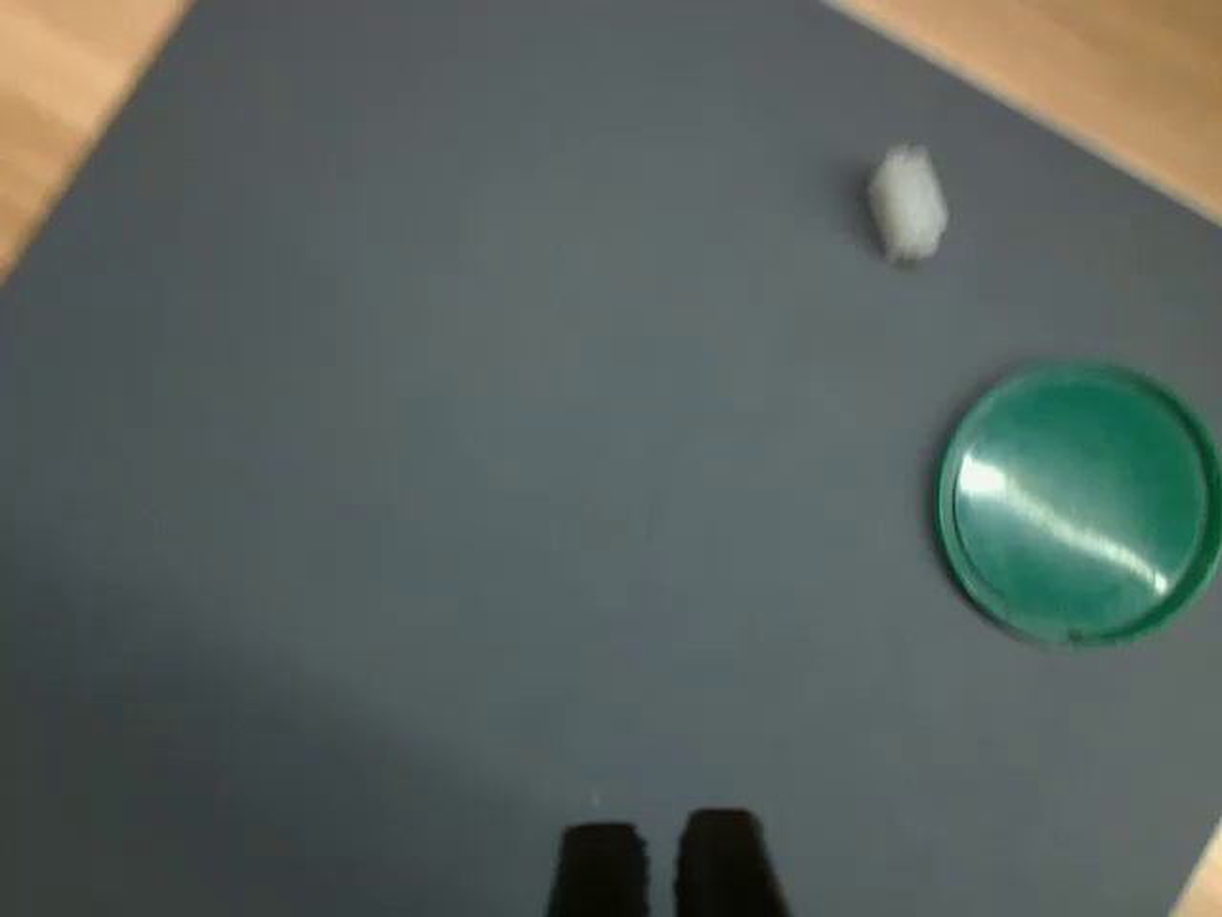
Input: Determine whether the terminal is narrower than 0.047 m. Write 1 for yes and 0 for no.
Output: 1
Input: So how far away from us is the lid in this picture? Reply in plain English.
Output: The lid sits about 0.358 m away.
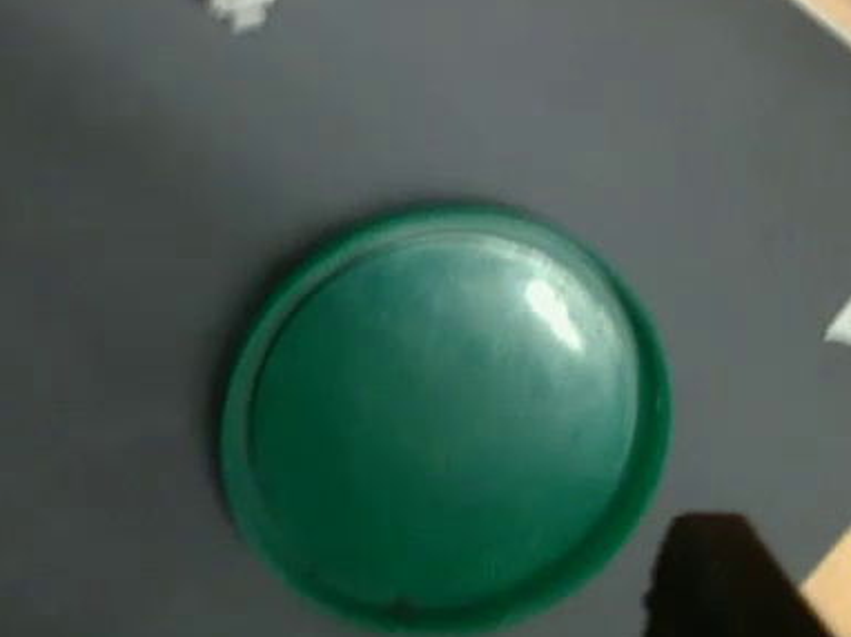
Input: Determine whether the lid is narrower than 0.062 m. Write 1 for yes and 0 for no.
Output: 0
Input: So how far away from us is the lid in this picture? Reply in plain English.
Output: The lid sits about 0.266 m away.
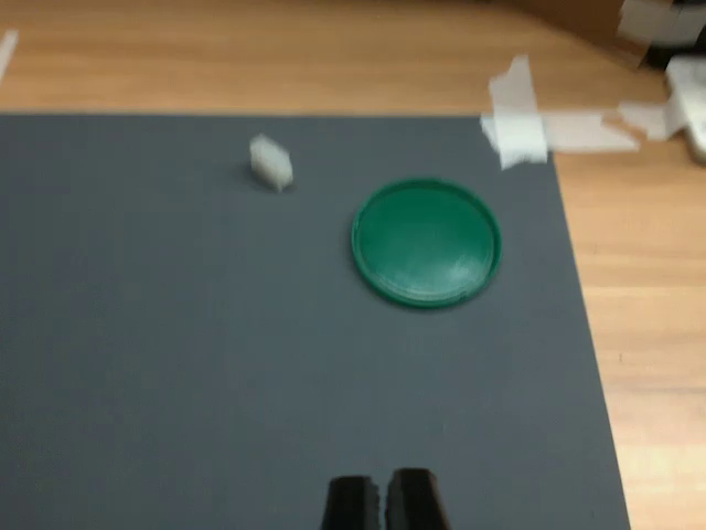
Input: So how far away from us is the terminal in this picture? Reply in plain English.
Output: The terminal sits about 0.397 m away.
